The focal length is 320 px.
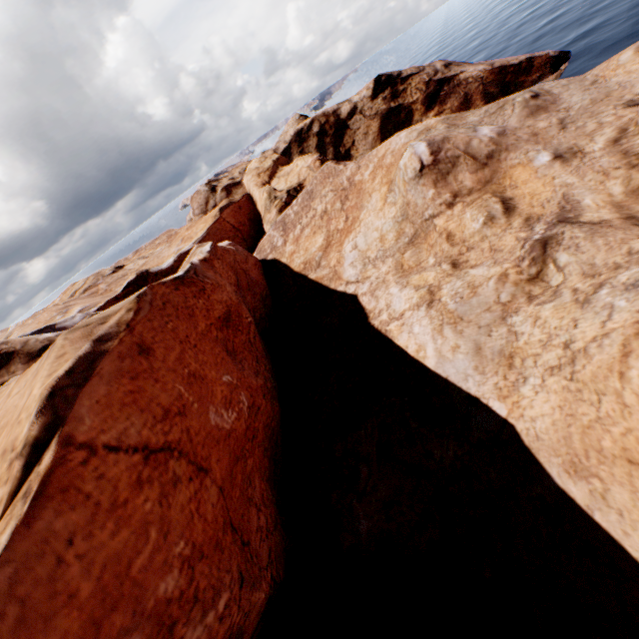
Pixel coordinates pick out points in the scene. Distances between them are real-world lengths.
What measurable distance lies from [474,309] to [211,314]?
9.20 meters

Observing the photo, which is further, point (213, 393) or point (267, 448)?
point (267, 448)

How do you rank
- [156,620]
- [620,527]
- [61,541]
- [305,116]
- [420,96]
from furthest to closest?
1. [305,116]
2. [420,96]
3. [620,527]
4. [156,620]
5. [61,541]

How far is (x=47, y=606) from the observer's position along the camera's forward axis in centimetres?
377

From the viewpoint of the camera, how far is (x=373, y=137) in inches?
1671

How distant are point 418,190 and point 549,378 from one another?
1056 centimetres

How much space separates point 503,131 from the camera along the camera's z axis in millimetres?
14234

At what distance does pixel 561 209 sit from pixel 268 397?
12.7 meters

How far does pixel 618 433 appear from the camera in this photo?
7.08 m

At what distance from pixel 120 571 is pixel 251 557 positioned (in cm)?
401

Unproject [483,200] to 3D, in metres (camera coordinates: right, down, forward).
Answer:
(6.97, -5.06, 13.56)

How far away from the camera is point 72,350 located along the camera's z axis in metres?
6.84

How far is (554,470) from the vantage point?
7.85 metres

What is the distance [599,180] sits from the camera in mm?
11281

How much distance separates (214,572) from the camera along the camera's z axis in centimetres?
625

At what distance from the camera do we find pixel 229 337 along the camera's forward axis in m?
11.9

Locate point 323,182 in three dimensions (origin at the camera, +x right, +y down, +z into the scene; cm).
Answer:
(32, -967, 2250)

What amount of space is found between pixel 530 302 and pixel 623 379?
11.8 ft

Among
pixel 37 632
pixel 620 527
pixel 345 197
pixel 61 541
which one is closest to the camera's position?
pixel 37 632

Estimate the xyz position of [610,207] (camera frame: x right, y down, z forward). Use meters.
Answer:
(9.71, -3.75, 10.66)

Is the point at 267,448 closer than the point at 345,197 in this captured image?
Yes

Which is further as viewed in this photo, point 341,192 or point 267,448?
point 341,192

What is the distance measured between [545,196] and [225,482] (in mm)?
14656
